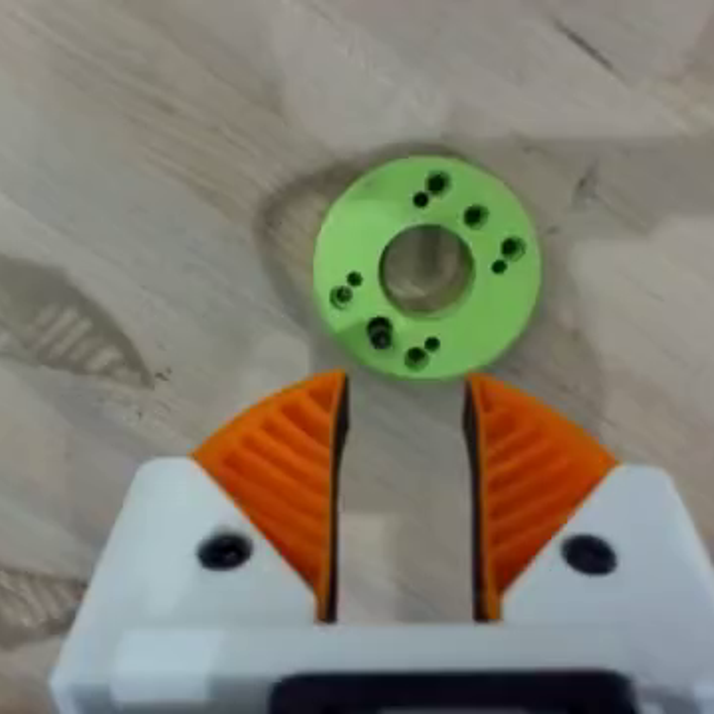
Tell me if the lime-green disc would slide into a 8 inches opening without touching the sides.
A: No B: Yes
B
